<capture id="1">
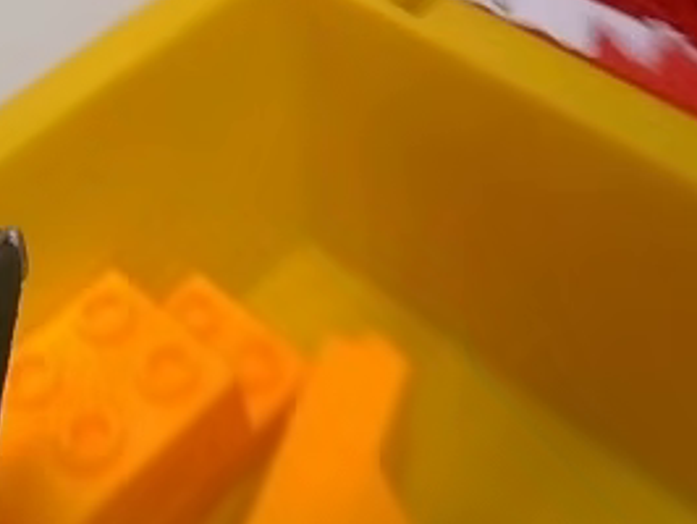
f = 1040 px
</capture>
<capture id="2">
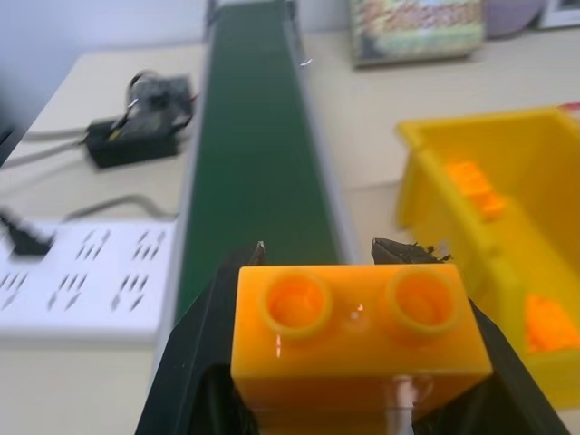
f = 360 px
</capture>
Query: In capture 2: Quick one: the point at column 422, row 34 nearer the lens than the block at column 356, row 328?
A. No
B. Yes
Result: A. No
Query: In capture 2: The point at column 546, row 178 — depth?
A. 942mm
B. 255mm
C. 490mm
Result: B. 255mm
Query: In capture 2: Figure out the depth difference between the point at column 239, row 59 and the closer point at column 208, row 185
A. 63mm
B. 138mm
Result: B. 138mm
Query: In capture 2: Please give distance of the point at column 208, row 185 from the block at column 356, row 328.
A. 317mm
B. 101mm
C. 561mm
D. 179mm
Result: D. 179mm
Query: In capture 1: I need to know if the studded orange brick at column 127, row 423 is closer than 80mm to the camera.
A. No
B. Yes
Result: A. No
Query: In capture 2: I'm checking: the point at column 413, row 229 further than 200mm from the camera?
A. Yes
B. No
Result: A. Yes
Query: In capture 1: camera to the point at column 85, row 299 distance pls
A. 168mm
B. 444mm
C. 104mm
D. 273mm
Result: A. 168mm
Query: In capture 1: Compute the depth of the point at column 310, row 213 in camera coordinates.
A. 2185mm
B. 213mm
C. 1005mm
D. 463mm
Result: B. 213mm
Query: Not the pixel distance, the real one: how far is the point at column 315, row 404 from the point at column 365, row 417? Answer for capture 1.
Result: 9mm.
